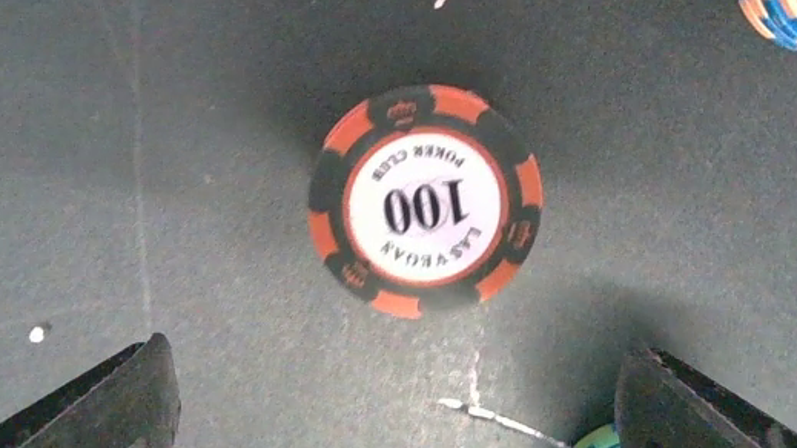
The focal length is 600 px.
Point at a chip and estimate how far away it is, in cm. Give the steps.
Pixel: (426, 195)
Edges: (310, 227), (538, 170)
Size in the image = sqrt((538 - 310)^2 + (227 - 170)^2) = 235 px
Actual size ≈ 3.9 cm
Depth = focal length * actual size / size in the image = 600 * 3.9 / 235 = 10.0 cm
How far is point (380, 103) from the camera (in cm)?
9.7
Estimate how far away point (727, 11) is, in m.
0.123
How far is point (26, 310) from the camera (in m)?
0.131
